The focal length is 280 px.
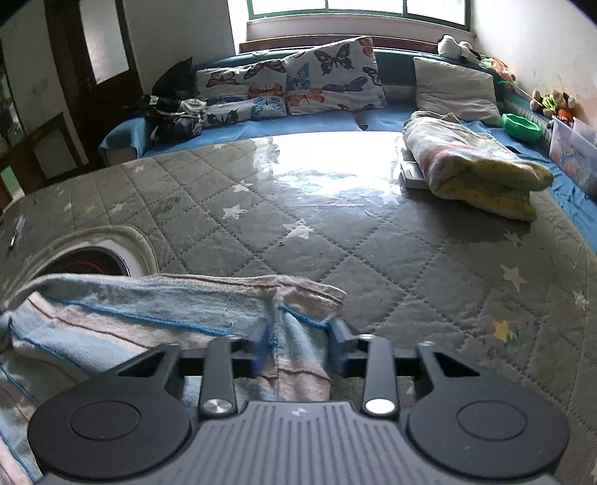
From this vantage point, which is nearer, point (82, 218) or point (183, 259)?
point (183, 259)

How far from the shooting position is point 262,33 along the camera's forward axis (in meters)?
1.743

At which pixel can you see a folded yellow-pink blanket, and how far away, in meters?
[474, 168], 0.213 meters

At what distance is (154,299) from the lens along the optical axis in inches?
7.55

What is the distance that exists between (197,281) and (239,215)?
0.084 meters

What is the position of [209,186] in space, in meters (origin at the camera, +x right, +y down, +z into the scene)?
(-0.106, -0.084, 0.302)

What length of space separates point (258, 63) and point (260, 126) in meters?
0.499

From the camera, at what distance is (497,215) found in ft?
0.763

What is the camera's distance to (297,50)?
137.5cm

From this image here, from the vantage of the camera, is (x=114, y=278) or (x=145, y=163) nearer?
(x=114, y=278)

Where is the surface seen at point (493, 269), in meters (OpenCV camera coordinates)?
(0.160, 0.009, 0.187)

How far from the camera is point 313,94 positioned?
1.391m

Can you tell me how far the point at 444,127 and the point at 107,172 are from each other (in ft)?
1.800

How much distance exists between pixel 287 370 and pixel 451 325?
11.1 centimetres

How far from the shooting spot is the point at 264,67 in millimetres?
1340

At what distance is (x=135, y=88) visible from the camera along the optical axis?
159.2cm

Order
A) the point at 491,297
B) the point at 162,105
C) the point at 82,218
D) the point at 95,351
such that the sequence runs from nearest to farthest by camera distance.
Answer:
the point at 95,351
the point at 491,297
the point at 82,218
the point at 162,105

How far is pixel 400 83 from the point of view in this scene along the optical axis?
1.420 metres
